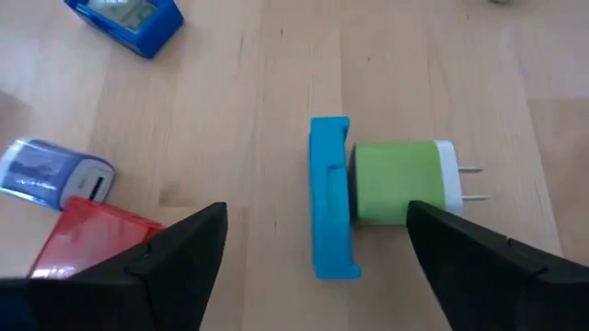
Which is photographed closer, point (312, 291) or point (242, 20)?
point (312, 291)

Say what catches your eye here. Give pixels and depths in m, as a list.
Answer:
- light-green plug [369, 182]: 0.118 m

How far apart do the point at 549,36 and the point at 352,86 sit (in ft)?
0.358

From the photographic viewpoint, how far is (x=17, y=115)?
0.579 feet

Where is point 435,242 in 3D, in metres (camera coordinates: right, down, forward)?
(0.043, 0.023, 0.089)

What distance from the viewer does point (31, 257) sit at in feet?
0.492

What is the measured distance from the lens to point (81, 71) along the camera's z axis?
182mm

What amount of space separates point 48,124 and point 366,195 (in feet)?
0.603

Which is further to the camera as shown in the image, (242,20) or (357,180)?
(242,20)

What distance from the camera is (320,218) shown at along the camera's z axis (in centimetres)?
11.1

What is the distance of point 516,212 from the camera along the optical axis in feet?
0.444

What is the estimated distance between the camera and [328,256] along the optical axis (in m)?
0.107

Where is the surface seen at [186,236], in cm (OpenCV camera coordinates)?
(-2.7, 1.8, 7.6)

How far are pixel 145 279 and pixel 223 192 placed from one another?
94mm

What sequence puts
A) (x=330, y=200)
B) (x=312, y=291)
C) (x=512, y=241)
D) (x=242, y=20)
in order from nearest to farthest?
(x=512, y=241) → (x=330, y=200) → (x=312, y=291) → (x=242, y=20)

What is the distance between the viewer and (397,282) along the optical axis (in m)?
0.132

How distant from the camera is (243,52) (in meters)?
0.175

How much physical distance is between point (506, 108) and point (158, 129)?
0.183 metres
